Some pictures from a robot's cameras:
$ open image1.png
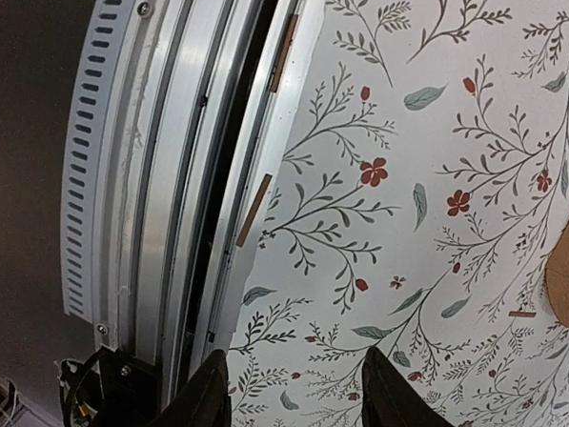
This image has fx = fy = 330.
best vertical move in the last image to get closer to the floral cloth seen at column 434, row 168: up
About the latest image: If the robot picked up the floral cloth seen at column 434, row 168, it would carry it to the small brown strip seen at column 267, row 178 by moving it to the left in the frame.
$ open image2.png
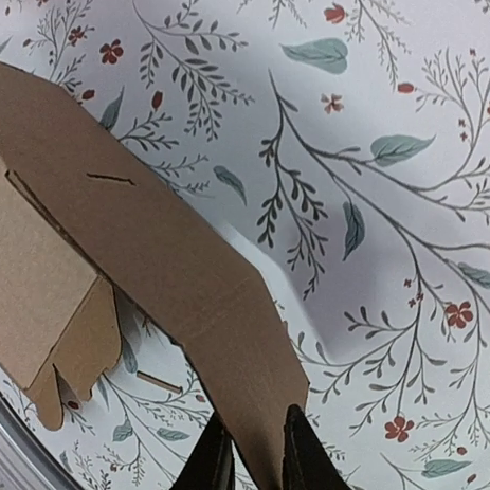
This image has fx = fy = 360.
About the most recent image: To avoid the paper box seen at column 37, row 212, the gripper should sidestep right.
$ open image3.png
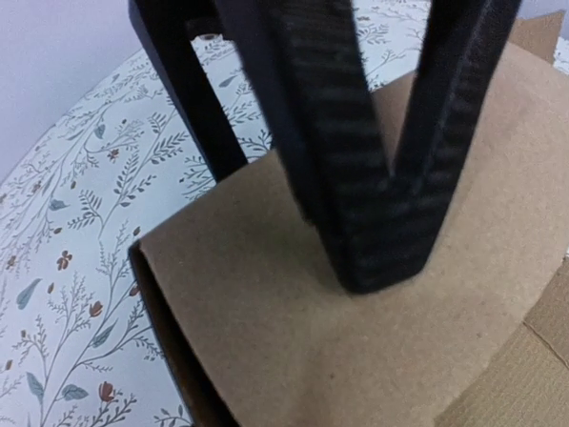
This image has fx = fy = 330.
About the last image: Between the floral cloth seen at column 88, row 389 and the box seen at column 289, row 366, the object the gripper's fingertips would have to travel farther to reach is the floral cloth.
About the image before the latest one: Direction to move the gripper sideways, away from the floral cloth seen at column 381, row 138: left.
